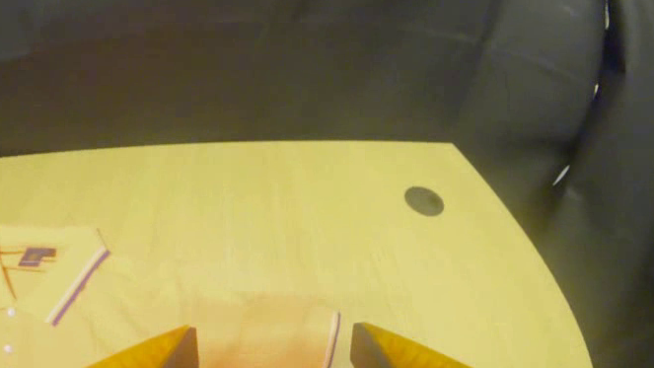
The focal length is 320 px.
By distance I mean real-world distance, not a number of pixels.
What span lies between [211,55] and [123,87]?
5.24 inches

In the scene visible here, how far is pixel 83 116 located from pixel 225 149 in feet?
0.75

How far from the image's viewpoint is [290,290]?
0.873 feet

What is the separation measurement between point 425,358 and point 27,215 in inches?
17.31

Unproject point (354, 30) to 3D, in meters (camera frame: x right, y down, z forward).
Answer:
(0.047, -0.239, 0.390)

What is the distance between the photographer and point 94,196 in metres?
0.31

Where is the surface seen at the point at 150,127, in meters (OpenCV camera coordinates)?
(-0.252, -0.097, 0.401)

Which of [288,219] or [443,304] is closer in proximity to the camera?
[443,304]

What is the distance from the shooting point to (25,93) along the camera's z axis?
0.29 meters

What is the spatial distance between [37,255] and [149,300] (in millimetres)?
153

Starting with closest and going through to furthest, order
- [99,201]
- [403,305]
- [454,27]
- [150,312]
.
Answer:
[150,312] → [403,305] → [99,201] → [454,27]

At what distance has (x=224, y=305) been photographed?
24.1 cm

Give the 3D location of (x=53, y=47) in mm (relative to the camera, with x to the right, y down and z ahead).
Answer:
(-357, -223, 271)

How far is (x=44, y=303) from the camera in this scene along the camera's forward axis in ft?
0.58

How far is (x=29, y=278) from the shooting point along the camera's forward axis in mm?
195

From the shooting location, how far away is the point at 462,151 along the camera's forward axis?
56.6cm

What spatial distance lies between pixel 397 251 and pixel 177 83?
364 millimetres

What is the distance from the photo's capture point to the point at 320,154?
1.488 feet

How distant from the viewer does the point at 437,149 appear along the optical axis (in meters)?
0.52

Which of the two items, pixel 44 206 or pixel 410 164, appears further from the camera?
pixel 410 164

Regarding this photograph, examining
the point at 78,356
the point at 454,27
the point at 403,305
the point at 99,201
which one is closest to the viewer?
the point at 78,356

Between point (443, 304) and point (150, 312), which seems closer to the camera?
point (150, 312)

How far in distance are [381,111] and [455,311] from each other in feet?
1.14
